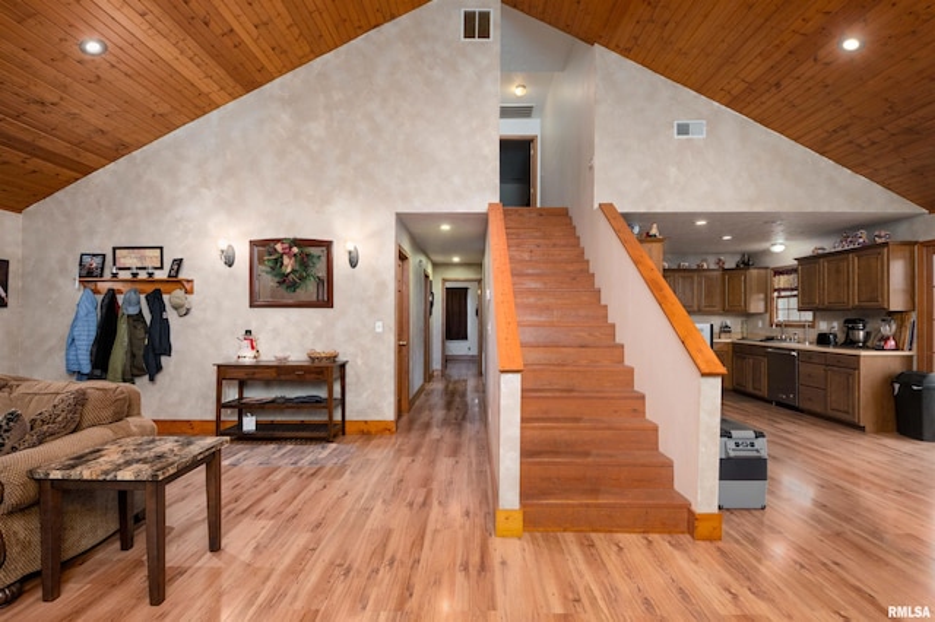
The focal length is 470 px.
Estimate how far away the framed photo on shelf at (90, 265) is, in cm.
497.7
